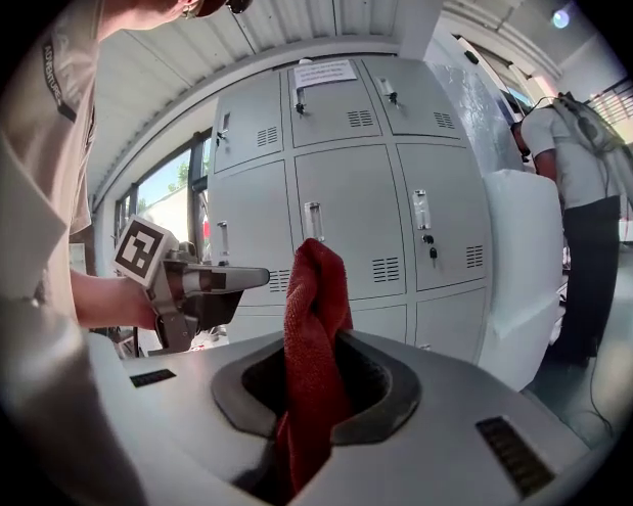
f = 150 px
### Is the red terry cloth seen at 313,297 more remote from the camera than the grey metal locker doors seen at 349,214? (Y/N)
N

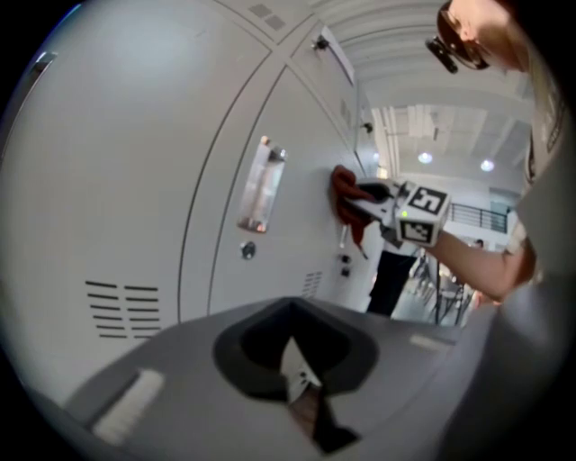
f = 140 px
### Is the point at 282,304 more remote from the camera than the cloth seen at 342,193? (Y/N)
N

